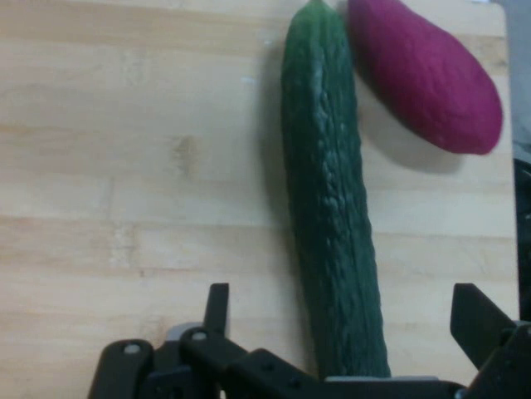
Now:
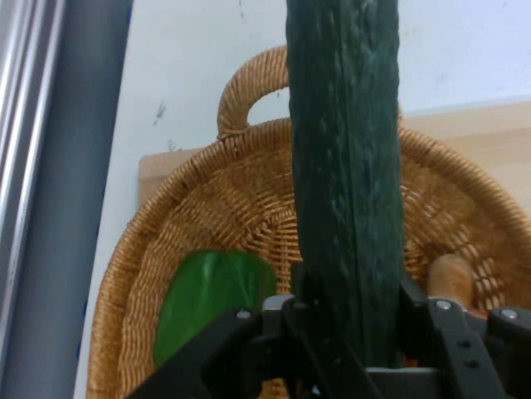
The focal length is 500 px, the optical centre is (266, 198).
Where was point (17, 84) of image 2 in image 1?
out of view
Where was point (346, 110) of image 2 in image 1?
moved
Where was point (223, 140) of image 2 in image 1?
out of view
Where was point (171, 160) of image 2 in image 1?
out of view
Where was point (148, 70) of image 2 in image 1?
out of view
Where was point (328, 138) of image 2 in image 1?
moved
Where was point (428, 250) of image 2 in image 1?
out of view
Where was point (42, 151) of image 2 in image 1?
out of view
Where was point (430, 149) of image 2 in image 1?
out of view
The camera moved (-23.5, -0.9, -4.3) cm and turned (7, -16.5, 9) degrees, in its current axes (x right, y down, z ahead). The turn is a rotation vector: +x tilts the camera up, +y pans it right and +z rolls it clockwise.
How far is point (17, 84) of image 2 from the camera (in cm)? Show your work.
Match in image 1: out of view, so can't triangulate
Depth by eye ≈ 42.6 cm
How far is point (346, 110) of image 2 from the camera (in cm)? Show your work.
Match in image 1: it moved, so can't triangulate
Depth by eye ≈ 13.9 cm
